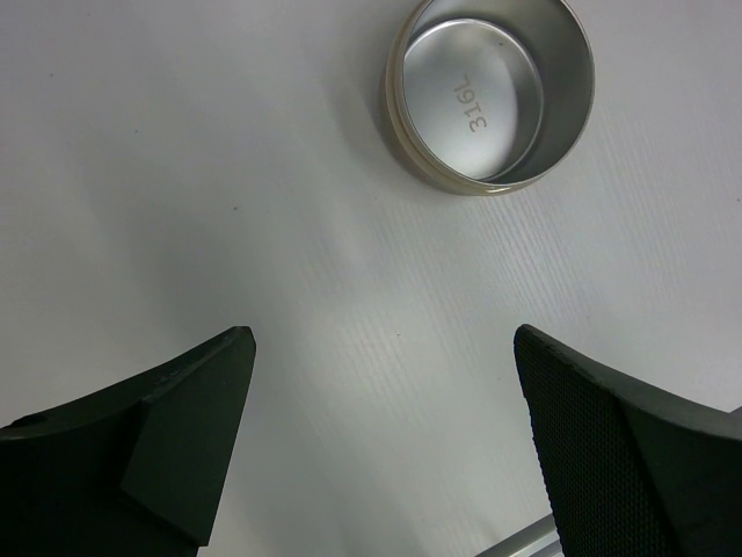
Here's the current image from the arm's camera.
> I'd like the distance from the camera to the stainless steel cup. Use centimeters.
28.4cm
